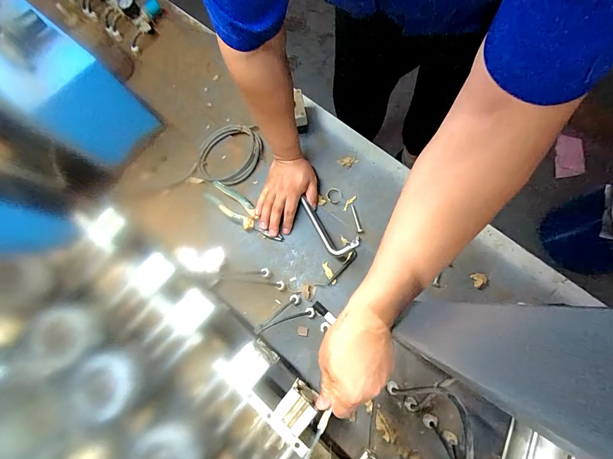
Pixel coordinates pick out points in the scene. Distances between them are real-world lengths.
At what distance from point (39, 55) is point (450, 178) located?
69.2 cm

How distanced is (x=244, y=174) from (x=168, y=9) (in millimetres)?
546

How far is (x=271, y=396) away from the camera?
1.781ft

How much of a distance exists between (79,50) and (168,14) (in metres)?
0.382

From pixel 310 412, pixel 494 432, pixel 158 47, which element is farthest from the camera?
pixel 158 47

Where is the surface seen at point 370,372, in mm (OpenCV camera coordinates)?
(70, 157, 334)

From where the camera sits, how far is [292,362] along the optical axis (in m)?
0.576

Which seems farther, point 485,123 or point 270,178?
point 270,178

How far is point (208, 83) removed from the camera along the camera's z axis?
765mm

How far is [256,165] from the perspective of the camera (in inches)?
26.89

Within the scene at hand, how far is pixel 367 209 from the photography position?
653 millimetres

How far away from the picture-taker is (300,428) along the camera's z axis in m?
0.396

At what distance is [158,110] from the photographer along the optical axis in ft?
2.416

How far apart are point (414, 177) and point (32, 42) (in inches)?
26.84

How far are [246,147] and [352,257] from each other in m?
0.343

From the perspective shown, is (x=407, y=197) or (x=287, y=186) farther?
(x=287, y=186)

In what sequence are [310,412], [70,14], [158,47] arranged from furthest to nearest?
[158,47] → [70,14] → [310,412]

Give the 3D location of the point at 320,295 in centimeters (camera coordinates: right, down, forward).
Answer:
(2.8, 13.1, 60.1)

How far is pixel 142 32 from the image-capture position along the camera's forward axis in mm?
797

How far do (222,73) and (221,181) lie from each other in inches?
12.01

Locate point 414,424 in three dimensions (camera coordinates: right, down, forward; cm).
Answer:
(19.3, 35.0, 54.4)

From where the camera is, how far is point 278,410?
403mm

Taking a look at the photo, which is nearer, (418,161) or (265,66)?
(418,161)
